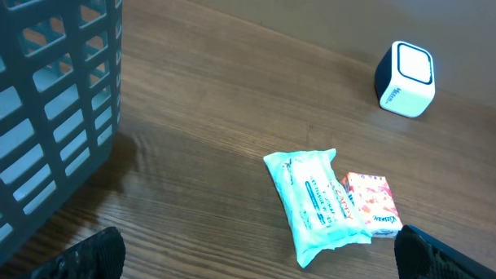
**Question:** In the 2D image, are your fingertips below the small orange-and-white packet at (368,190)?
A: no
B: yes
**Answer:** B

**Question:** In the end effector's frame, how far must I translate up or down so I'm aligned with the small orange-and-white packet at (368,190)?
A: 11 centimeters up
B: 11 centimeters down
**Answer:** B

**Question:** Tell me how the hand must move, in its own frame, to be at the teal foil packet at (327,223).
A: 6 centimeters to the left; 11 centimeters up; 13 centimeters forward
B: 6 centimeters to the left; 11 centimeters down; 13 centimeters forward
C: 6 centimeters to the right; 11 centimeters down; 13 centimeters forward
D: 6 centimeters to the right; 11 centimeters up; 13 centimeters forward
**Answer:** C

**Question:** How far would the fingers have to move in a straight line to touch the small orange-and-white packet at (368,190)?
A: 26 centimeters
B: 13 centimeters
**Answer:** A

